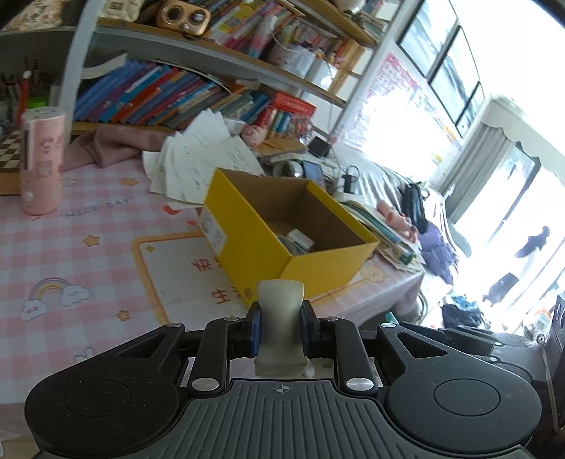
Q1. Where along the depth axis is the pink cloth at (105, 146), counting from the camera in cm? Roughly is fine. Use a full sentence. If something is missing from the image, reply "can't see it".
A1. The z-distance from the camera to the pink cloth at (105, 146) is 48 cm.

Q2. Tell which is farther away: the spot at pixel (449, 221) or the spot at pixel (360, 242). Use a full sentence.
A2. As for the spot at pixel (449, 221) and the spot at pixel (360, 242), the farther away is the spot at pixel (449, 221).

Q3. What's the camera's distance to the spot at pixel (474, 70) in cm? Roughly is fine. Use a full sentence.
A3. The distance between the camera and the spot at pixel (474, 70) comes out to 167 cm.

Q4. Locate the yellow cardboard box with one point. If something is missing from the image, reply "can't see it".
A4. (268, 232)

